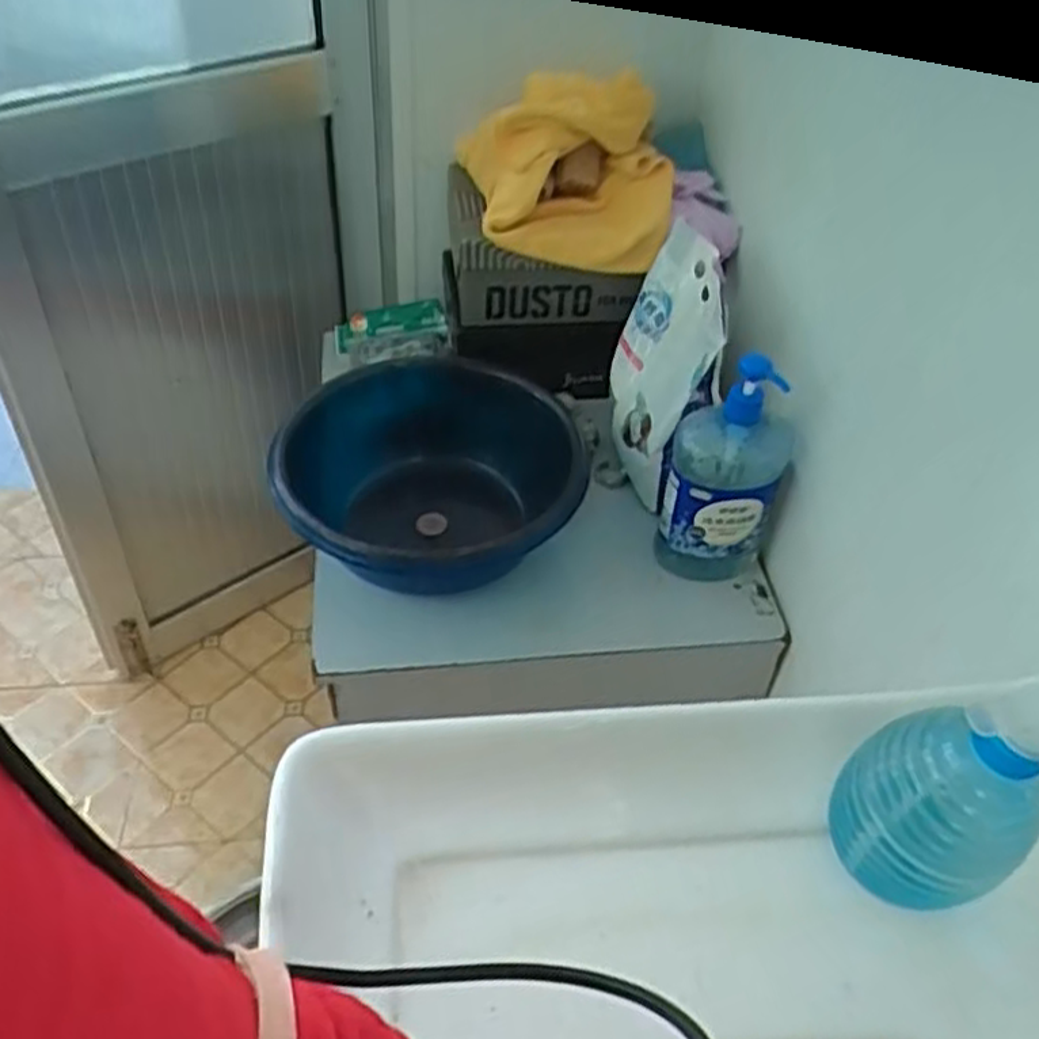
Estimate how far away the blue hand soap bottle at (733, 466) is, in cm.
97.2
